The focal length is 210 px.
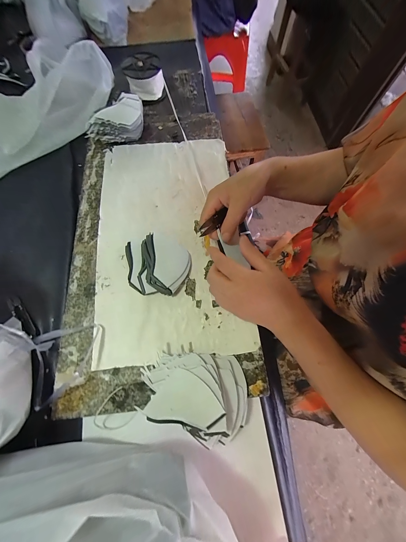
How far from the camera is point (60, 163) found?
423 millimetres

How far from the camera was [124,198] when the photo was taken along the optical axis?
392mm

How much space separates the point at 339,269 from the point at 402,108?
0.635 ft

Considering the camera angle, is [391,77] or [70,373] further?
[391,77]

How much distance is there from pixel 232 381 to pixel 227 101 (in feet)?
3.338

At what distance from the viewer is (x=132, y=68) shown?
18.30 inches

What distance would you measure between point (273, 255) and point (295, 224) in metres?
0.911

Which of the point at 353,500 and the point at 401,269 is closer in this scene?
the point at 401,269

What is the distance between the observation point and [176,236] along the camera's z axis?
0.372 metres

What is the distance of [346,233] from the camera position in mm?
288

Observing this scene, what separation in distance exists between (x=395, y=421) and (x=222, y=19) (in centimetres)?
163.6

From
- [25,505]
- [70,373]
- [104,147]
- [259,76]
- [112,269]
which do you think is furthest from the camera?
[259,76]

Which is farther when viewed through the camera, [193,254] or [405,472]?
[193,254]

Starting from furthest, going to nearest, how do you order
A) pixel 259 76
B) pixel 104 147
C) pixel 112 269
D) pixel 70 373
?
pixel 259 76
pixel 104 147
pixel 112 269
pixel 70 373

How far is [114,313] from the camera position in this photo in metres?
0.326

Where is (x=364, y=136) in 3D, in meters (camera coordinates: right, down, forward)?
(0.242, -0.200, 0.312)

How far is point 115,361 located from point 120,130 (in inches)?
17.22

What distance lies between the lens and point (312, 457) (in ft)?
2.830

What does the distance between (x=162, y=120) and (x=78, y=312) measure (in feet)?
1.479

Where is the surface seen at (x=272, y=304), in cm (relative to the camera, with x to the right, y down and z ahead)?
(8.4, 4.1, 25.2)

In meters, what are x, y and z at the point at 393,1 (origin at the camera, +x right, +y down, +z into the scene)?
(0.877, -1.240, 0.961)

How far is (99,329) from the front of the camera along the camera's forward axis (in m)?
0.316

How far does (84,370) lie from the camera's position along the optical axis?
29.6 cm
